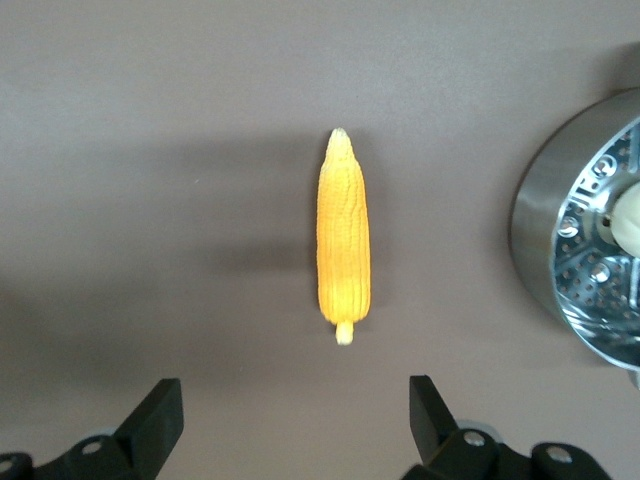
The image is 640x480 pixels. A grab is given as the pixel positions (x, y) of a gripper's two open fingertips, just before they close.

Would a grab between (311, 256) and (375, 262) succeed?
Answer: Yes

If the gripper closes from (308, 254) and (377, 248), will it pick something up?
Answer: Yes

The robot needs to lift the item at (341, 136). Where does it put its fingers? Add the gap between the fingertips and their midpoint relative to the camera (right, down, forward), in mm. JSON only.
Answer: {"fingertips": [[306, 241], [379, 238]], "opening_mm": 70, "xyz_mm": [20, -2, 373]}

